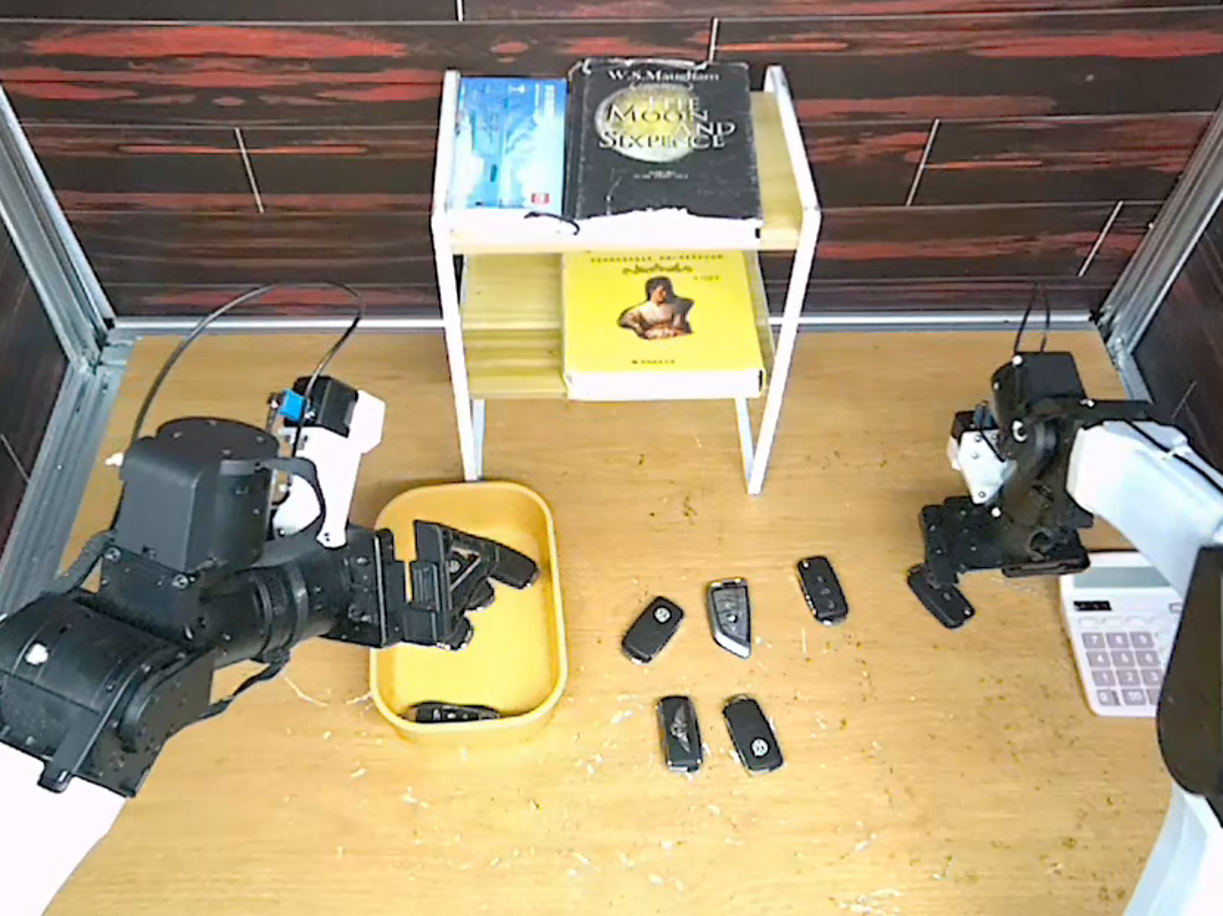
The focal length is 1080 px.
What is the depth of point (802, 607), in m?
1.00
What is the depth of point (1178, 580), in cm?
59.0
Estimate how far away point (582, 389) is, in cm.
95.0
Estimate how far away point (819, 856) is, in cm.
86.5
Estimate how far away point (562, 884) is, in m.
0.85
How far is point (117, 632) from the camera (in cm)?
46.9
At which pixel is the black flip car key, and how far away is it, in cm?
(650, 631), 98.1 cm
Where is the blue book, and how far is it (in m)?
(519, 168), 0.864 m
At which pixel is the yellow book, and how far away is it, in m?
(641, 321), 0.967 m
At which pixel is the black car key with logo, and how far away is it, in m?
(752, 734), 0.914 m
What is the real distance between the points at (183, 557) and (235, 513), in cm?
3.2
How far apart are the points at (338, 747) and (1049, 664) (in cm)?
63.4
